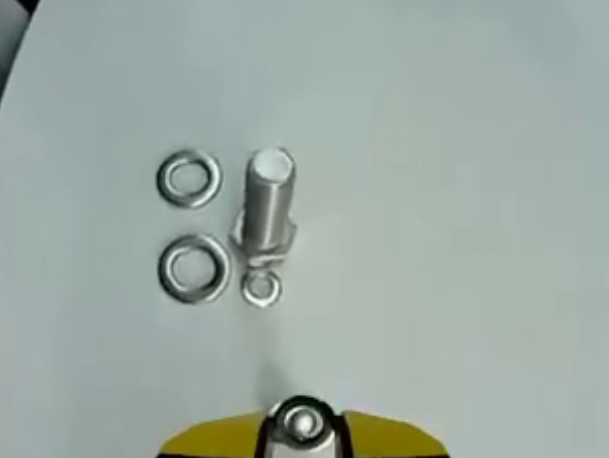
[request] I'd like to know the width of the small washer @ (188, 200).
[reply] about 3.5 centimetres
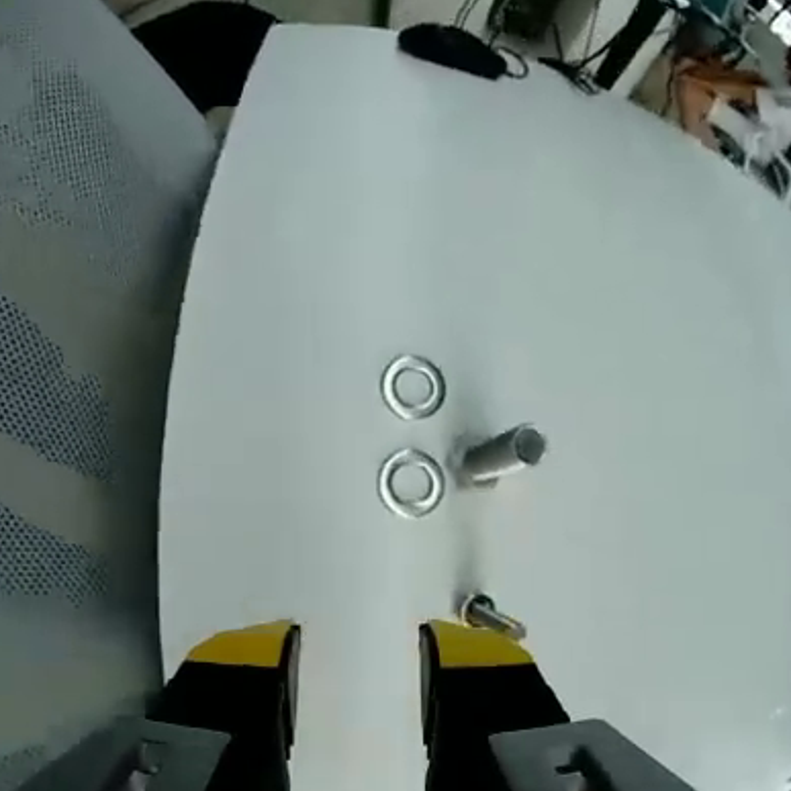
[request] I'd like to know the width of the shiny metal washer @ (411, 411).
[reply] about 3.6 centimetres
